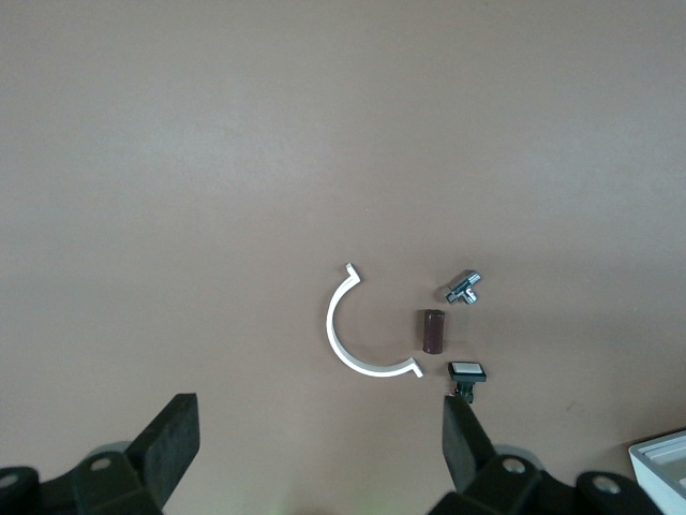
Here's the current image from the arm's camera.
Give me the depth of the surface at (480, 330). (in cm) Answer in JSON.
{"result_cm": 63.0}
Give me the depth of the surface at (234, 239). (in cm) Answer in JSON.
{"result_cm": 62.0}
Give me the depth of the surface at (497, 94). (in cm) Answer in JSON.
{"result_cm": 57.5}
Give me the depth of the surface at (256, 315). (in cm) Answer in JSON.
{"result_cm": 63.8}
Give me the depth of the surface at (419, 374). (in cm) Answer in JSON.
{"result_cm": 62.0}
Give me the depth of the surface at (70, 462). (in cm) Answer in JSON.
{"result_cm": 68.7}
